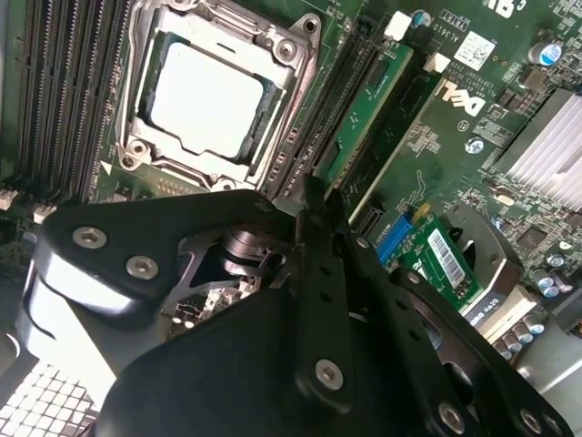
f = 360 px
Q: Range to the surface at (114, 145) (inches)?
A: 7.1in
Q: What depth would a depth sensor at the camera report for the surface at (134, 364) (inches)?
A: 2.4in
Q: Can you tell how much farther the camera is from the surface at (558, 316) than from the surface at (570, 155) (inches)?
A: 1.6in
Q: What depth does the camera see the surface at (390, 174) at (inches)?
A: 7.1in
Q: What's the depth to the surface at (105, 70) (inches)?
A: 6.3in
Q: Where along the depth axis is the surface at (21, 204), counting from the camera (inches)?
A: 7.2in
